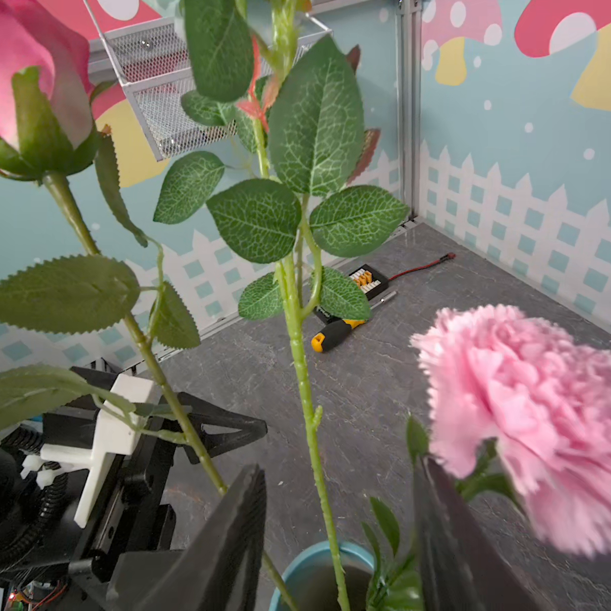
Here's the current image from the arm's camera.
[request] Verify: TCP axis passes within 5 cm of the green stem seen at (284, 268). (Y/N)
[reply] Y.
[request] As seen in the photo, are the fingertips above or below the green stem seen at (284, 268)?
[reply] Below.
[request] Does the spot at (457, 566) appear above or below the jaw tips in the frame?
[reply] Below.
